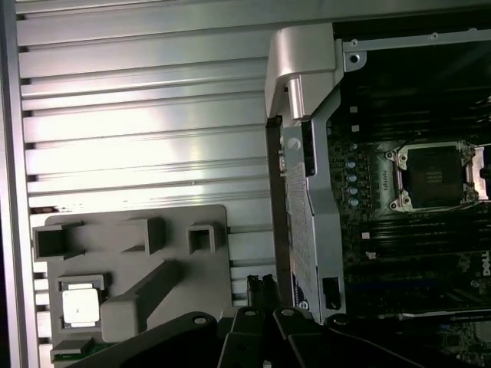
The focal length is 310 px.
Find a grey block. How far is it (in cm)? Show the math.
Location: (51, 247)
Edges: (57, 223), (59, 259)
Size in pixels = √((59 - 57)² + (259 - 223)²) = 36 px
True size ≈ 3.9 cm
Depth = focal length · true size / size in pixels = 310 · 3.9 / 36 = 33.6 cm
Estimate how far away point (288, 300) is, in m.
0.339
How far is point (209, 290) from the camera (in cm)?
35.5
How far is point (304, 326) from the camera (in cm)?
10.6
